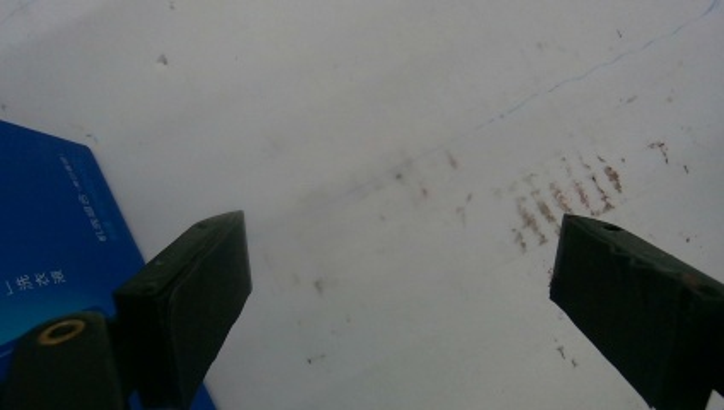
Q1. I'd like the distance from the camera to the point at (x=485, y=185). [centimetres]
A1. 21.3

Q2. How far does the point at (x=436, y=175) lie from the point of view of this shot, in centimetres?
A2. 21.2

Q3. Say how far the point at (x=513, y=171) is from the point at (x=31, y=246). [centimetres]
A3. 22.8

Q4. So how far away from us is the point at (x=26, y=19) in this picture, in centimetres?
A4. 21.1

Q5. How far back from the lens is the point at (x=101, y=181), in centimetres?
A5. 20.3

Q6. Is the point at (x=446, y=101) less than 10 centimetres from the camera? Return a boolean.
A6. False

